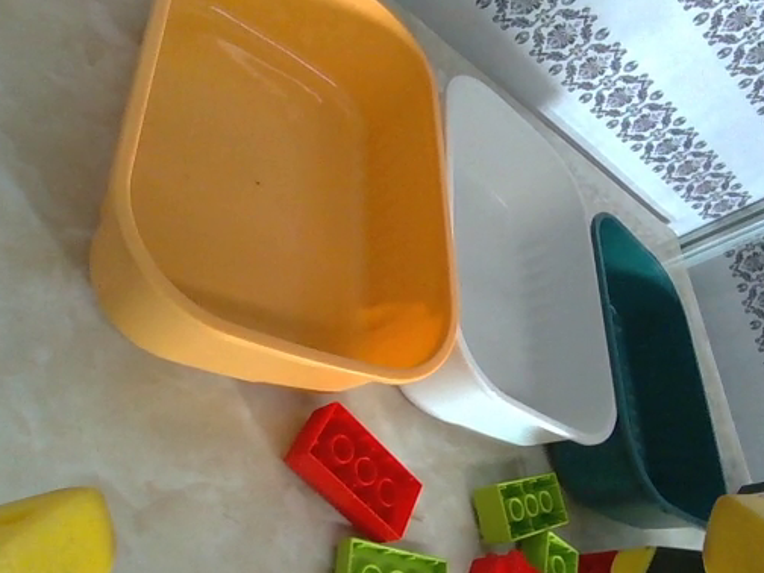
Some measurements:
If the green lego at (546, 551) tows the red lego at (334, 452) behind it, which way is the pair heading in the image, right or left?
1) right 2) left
1
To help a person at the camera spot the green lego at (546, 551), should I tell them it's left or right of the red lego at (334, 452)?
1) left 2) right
2
